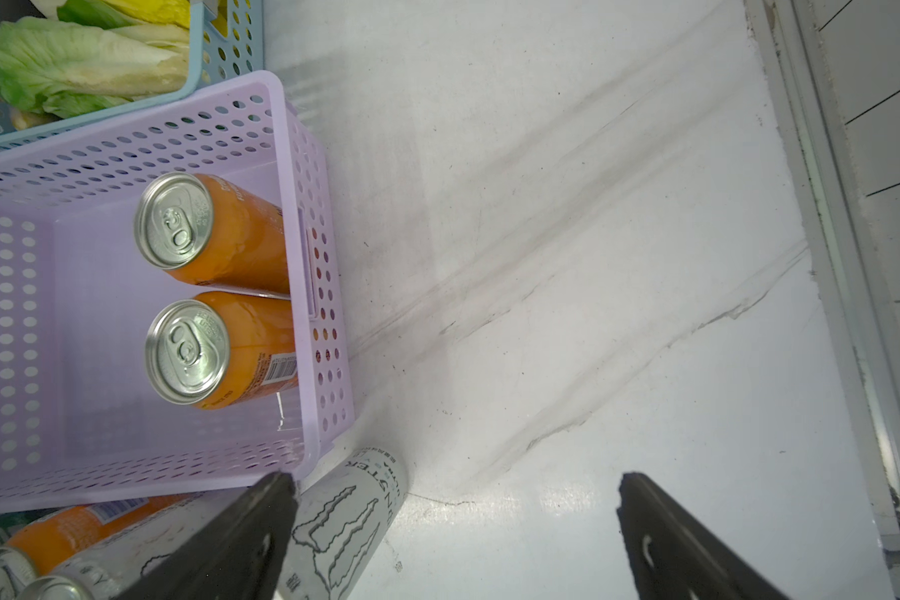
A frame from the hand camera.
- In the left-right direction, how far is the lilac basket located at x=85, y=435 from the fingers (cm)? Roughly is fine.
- For the lilac basket located at x=85, y=435: 36 centimetres to the left.
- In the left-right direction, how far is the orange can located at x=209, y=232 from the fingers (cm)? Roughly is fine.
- For the orange can located at x=209, y=232: 14 centimetres to the left.
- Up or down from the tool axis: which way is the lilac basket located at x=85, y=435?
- In the gripper frame, the vertical direction toward the lilac basket located at x=85, y=435 is down.
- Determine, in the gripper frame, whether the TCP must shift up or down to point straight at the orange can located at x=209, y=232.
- In the gripper's own frame, pointing straight at the orange can located at x=209, y=232 requires the gripper to move up.
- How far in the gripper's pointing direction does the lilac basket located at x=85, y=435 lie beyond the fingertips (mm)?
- Approx. 172 millimetres.
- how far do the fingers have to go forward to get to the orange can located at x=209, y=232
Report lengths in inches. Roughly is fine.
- About 5 inches along the axis.
